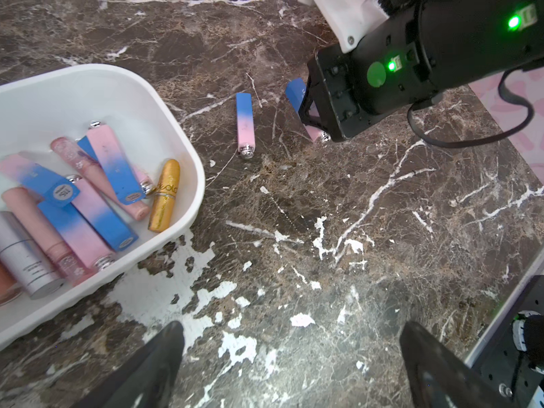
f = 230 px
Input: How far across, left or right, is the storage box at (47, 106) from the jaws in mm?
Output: left 220 mm
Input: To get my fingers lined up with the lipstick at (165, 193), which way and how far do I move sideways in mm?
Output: left 130 mm
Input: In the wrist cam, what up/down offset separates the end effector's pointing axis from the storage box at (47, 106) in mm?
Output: up 67 mm
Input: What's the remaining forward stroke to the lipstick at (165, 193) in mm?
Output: approx. 149 mm
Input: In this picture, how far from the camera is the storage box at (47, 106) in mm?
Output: approx. 203 mm
